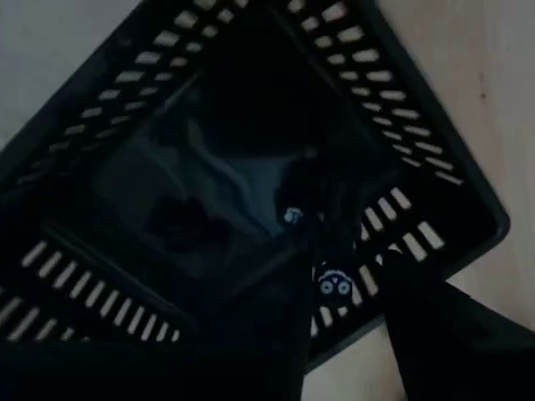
### Figure out if the end effector must move up or down in its own image frame to point at the basket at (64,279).
[A] up [B] down
[B] down

### The basket, left of the hand or right of it?
[A] left [B] right
[A] left

### What is the projected distance from the fingertips to the basket along the approach direction?
[A] 46 mm [B] 23 mm
[B] 23 mm

